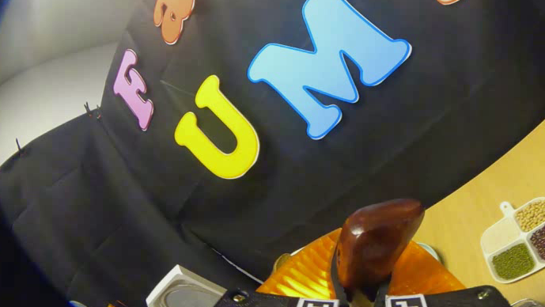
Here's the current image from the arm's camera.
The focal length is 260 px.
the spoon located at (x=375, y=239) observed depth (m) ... 0.076
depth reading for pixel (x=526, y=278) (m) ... 0.191
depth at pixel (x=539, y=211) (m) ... 0.236
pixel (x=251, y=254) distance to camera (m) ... 0.985
